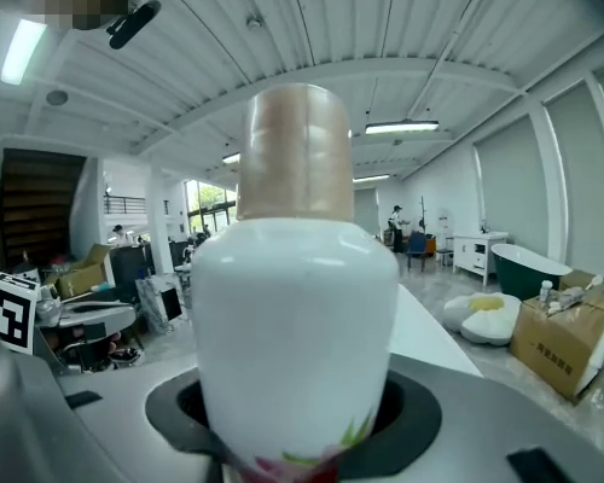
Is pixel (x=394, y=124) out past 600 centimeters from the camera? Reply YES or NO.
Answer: NO
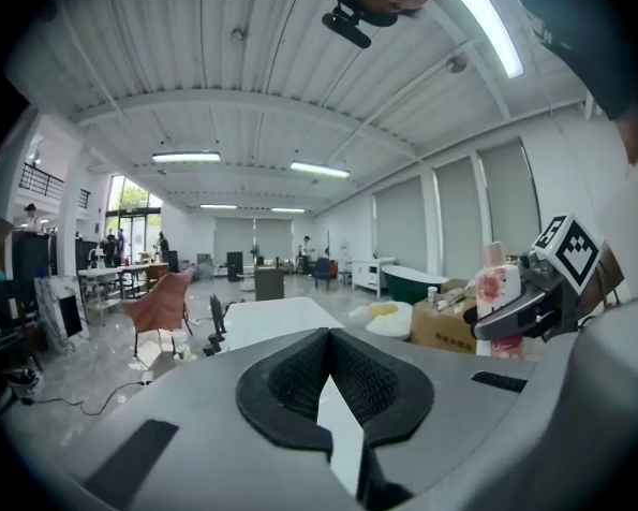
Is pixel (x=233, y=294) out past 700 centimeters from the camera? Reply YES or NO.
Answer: NO
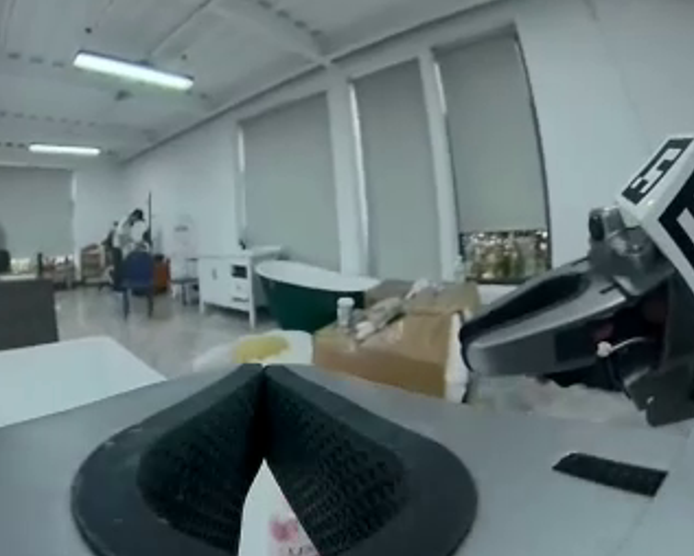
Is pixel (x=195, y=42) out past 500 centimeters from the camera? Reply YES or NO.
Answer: NO
